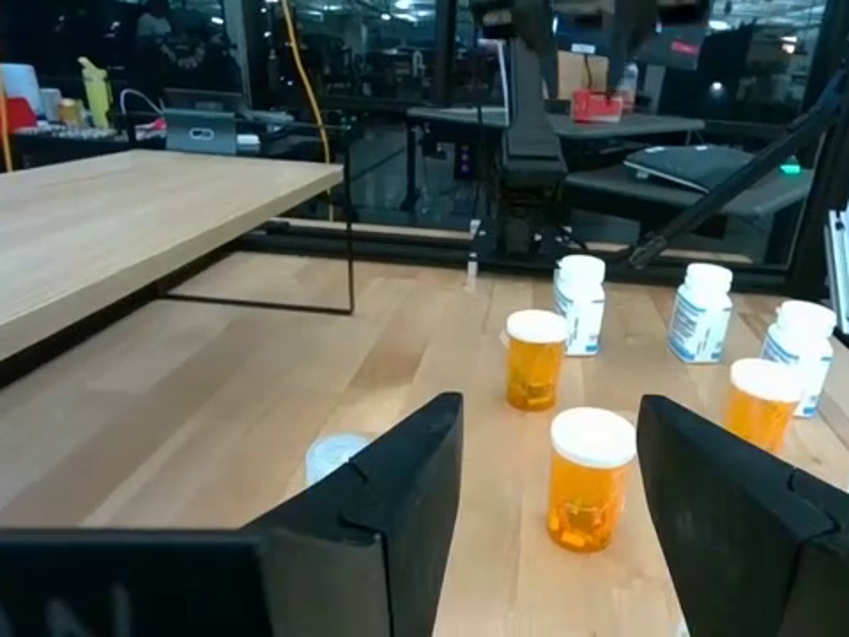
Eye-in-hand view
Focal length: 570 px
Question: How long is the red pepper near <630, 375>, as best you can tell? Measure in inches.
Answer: not in frame

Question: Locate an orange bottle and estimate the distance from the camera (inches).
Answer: <589, 478>, 11.4 inches

